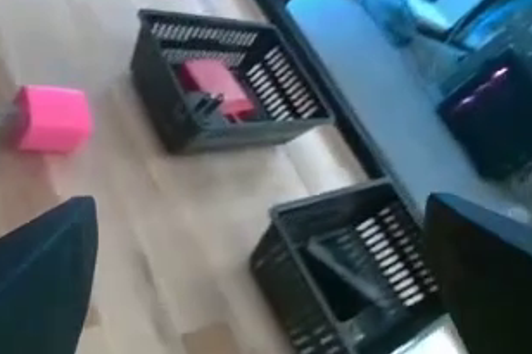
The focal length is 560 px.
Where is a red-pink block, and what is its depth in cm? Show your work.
Location: (54, 109)
Edge pixels: (19, 120), (90, 120)
Span in pixels = 90 − 19 = 71 px
True span ≈ 4.2 cm
Depth = focal length × true span / span in pixels = 560 × 4.2 / 71 = 33.1 cm
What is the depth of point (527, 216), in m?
2.949
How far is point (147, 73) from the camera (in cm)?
42.6
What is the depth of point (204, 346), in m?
0.333
